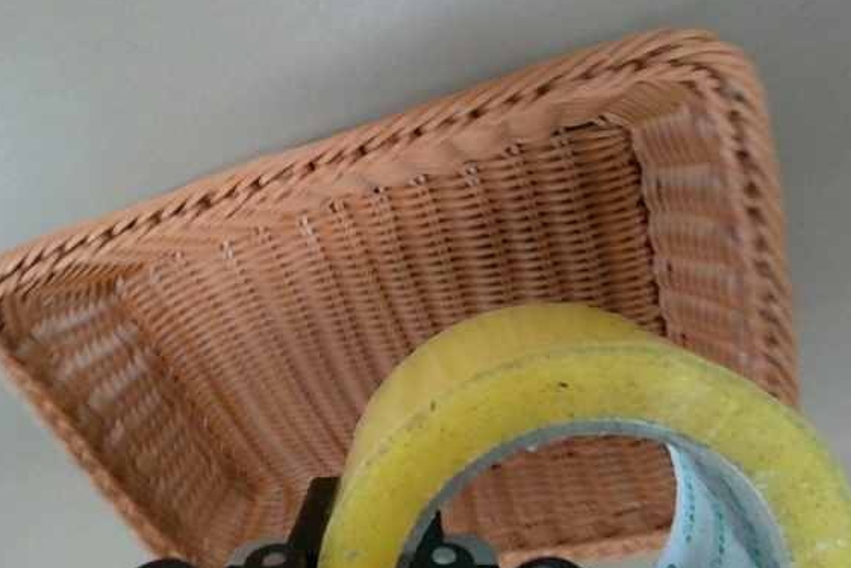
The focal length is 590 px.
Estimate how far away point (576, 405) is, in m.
0.11
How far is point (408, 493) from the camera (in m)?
0.11
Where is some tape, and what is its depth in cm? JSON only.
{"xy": [765, 559], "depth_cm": 11.8}
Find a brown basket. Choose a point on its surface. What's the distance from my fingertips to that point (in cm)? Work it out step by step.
Where the fingertips would meet: pixel (372, 511), depth: about 16.4 cm
Brown basket: pixel (200, 337), depth: about 33.0 cm
Forward = object depth - fingertip depth = 33.0 - 16.4 = 16.6 cm
Right of the fingertips: about -10.7 cm
Down from the fingertips: about -3.6 cm
Total distance = sqrt(forward^2 + right^2 + down^2) = sqrt(16.6^2 + (-10.7)^2 + (-3.6)^2) = 20.1 cm
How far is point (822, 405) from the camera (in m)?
0.32
